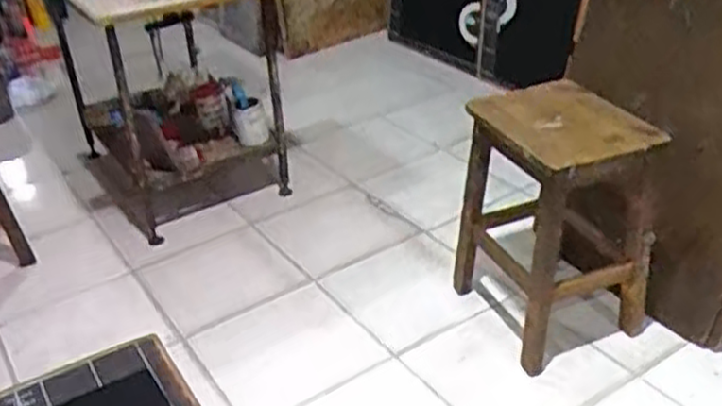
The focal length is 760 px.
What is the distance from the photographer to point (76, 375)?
1.572m

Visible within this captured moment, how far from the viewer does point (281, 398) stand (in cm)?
180.1

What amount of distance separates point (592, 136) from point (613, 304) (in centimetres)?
47.8

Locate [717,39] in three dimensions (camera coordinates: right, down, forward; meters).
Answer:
(0.835, -0.384, 1.770)

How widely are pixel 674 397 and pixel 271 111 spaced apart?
1502 mm

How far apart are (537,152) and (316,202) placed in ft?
3.346

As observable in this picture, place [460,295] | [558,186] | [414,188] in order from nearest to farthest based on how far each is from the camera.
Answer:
[558,186] → [460,295] → [414,188]

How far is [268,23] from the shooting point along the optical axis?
2580 mm

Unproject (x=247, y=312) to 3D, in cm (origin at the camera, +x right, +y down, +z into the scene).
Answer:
(-32.6, 31.2, 216.2)

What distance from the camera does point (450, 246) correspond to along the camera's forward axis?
2340 millimetres

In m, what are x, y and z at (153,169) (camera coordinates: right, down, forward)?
(-0.660, -0.107, 2.405)

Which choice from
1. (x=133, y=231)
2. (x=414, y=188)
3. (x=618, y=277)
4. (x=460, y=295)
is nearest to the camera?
(x=618, y=277)

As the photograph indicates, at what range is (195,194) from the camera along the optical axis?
2595 mm

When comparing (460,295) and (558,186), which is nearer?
(558,186)

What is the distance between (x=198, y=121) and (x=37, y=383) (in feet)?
4.026

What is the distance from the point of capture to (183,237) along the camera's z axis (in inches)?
97.06

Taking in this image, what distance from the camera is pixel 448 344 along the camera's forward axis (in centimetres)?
192.6

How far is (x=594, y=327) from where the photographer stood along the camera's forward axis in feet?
6.306

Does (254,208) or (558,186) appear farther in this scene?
(254,208)

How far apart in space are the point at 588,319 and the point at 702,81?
0.643 m

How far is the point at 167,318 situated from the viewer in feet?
6.935

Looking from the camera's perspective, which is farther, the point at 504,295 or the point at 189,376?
the point at 504,295

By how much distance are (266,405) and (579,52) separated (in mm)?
1196
